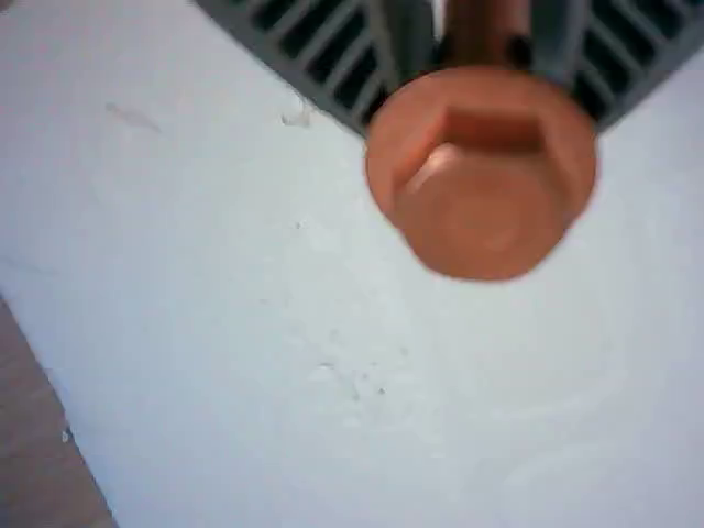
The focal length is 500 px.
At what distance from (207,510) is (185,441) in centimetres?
3.7

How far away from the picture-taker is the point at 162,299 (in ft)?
0.878

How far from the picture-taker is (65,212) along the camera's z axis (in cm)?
25.9

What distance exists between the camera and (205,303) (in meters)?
0.273

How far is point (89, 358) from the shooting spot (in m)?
0.254

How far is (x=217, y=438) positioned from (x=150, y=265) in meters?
0.098

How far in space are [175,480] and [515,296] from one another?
0.213 m

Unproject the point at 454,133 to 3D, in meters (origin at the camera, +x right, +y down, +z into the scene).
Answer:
(0.017, -0.018, 0.073)

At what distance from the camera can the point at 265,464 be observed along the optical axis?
0.891 ft

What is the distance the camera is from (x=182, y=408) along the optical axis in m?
0.263

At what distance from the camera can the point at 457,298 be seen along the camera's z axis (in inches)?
11.79

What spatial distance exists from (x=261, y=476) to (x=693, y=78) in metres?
0.322

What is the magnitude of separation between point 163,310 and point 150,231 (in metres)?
0.043

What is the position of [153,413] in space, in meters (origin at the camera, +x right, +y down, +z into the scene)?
(-0.096, 0.080, 0.259)

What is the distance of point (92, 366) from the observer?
0.254 metres

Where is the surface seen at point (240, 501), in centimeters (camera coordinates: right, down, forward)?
(-5.3, 12.9, 26.6)

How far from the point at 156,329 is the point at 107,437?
0.187 feet

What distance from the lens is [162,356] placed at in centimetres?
26.4
